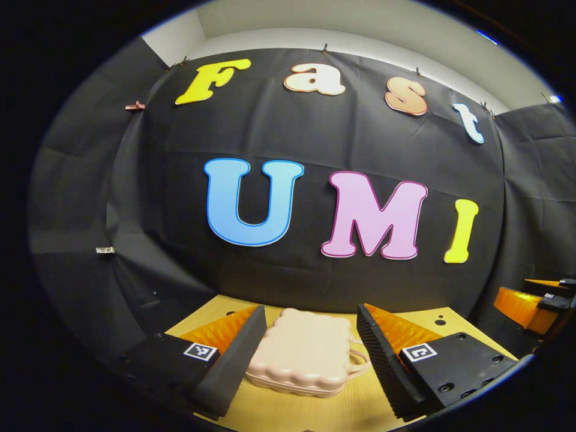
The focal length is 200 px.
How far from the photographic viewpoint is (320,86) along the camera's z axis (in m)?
0.48

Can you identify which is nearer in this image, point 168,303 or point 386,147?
point 386,147

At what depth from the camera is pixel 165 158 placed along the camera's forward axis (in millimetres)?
567

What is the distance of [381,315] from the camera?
0.12 meters

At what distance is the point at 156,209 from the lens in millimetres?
599

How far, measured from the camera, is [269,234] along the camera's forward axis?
56.1cm

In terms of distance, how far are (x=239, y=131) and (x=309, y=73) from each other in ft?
1.09

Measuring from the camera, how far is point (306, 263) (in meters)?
0.57

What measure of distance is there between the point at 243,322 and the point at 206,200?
0.52 meters

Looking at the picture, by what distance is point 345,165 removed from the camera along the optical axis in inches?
20.22

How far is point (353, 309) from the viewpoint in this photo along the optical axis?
0.59 m

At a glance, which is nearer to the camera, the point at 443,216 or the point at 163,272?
the point at 443,216

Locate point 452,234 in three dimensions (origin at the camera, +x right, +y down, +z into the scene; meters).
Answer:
(0.577, 0.075, 0.503)

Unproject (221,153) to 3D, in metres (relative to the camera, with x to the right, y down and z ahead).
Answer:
(-0.207, -0.214, 0.542)

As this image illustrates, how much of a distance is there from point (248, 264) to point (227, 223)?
0.531ft

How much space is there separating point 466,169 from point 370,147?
1.385 ft

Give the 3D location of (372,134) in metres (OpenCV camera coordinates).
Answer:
(0.243, -0.280, 0.494)

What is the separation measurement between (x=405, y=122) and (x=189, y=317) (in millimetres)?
1021

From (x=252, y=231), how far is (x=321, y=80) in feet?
1.96

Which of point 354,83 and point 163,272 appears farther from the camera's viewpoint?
point 163,272

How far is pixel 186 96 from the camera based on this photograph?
52.4 centimetres
